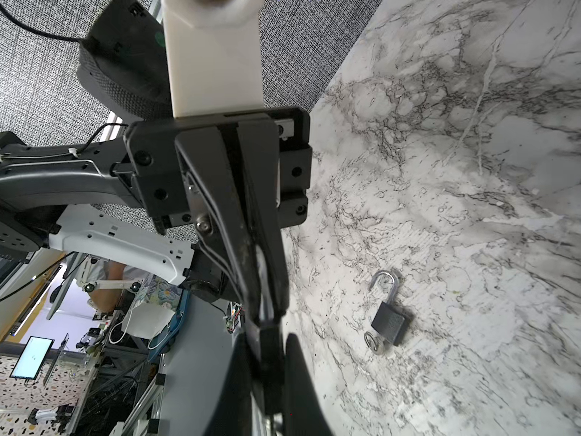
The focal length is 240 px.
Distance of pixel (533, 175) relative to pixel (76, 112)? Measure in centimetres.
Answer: Approximately 80.0 cm.
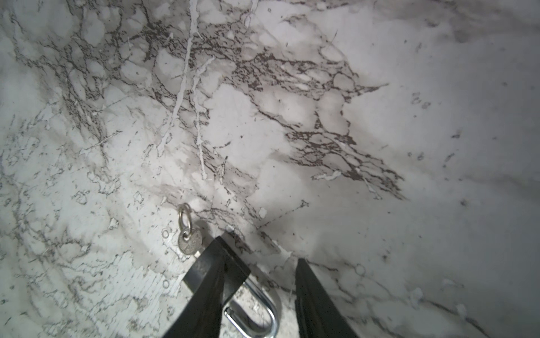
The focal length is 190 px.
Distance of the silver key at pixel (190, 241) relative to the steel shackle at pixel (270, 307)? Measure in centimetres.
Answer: Approximately 6.2 cm.
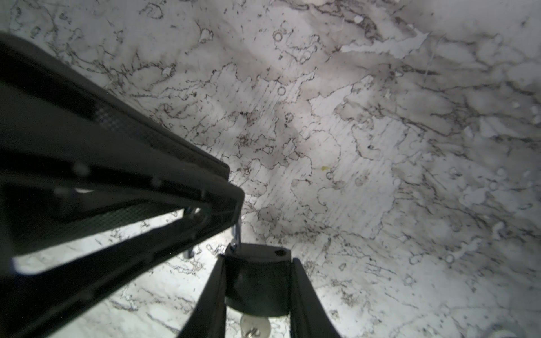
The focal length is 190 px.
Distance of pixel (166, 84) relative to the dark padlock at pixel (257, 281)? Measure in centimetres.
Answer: Approximately 12.3 cm.
